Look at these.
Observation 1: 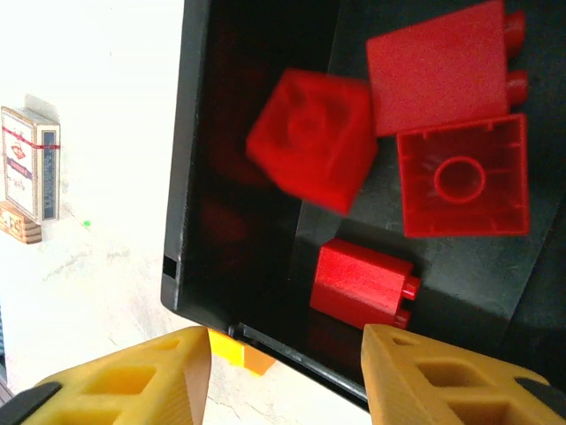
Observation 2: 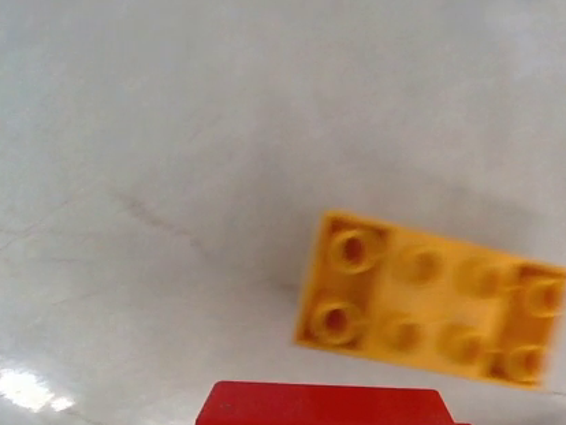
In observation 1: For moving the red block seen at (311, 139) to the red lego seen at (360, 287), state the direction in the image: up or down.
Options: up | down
down
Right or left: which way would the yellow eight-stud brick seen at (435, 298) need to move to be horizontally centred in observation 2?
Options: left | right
left
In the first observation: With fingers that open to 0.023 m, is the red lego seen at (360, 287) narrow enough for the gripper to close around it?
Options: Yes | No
No
